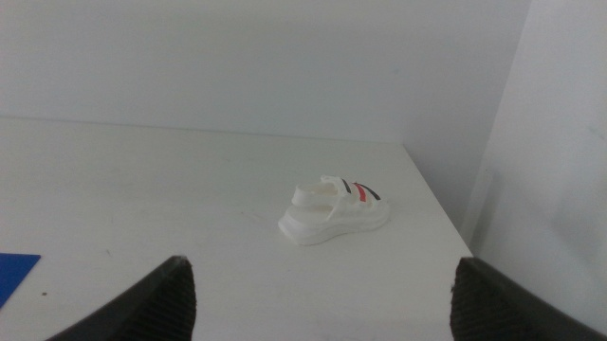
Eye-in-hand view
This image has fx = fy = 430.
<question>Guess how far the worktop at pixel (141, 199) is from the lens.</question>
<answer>45.2 centimeters</answer>
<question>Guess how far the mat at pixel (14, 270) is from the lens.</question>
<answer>33.9 centimeters</answer>
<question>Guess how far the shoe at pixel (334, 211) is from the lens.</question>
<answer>40.8 centimeters</answer>
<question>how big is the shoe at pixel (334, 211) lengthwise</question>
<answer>11.1 centimeters</answer>
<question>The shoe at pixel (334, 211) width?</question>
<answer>6.1 centimeters</answer>
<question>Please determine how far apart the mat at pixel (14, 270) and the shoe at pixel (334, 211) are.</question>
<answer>27.0 centimeters</answer>
